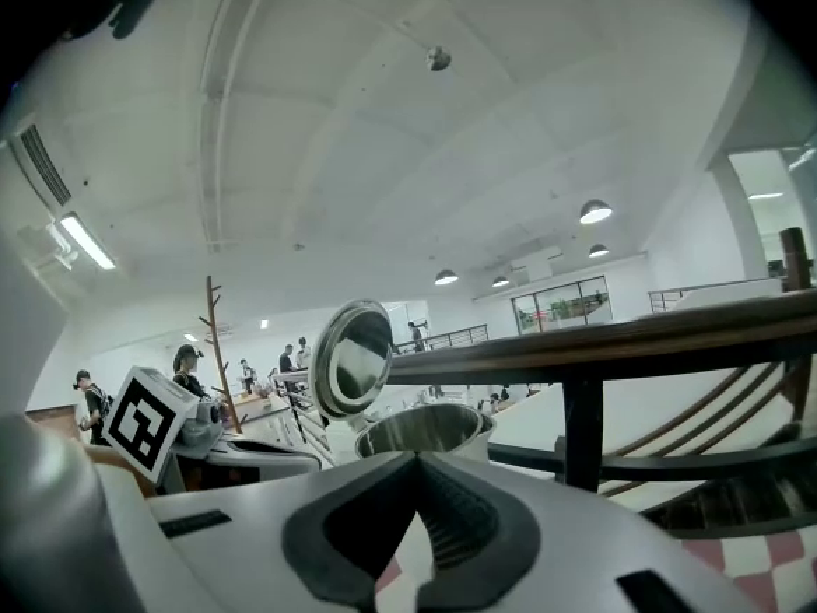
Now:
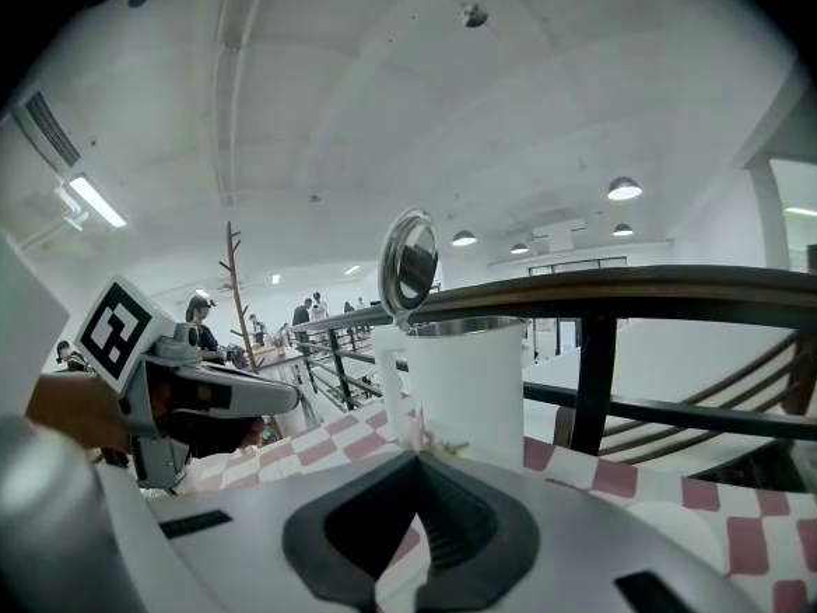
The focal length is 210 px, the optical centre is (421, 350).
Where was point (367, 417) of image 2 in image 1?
hidden
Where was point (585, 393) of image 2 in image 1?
[574, 460]
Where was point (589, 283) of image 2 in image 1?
[569, 347]
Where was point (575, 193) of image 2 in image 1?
[548, 223]
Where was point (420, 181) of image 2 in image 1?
[399, 225]
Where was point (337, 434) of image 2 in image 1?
hidden
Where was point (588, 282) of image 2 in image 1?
[568, 345]
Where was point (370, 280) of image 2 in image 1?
hidden
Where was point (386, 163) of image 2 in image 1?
[366, 209]
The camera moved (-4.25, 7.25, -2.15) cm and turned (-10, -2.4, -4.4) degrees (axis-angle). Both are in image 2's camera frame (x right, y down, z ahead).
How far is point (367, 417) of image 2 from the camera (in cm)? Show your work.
Same point in image 1: hidden, so can't triangulate
Depth by eye ≈ 53.2 cm
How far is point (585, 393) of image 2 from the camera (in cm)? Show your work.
Same point in image 1: (574, 460)
Lens distortion: too large to triangulate
Depth by eye ≈ 32.3 cm
